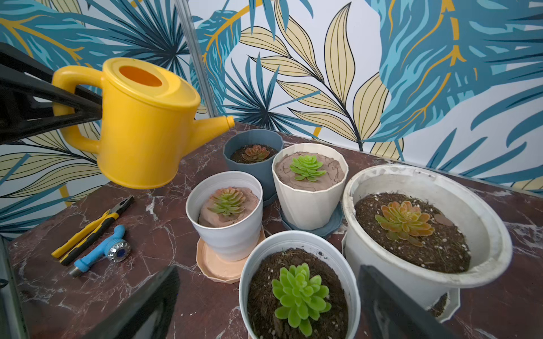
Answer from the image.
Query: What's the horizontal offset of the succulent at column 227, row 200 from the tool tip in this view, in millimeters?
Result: left by 69 millimeters
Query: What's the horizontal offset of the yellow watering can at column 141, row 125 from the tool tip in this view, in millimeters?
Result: left by 133 millimeters
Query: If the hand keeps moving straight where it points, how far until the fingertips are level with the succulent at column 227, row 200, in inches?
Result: ~8.0 inches
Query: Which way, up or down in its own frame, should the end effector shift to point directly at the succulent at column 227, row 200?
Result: down
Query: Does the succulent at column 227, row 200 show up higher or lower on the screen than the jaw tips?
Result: higher
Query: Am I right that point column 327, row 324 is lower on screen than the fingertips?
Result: yes
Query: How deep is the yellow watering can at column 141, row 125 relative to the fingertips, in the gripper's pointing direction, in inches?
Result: ~5.2 inches
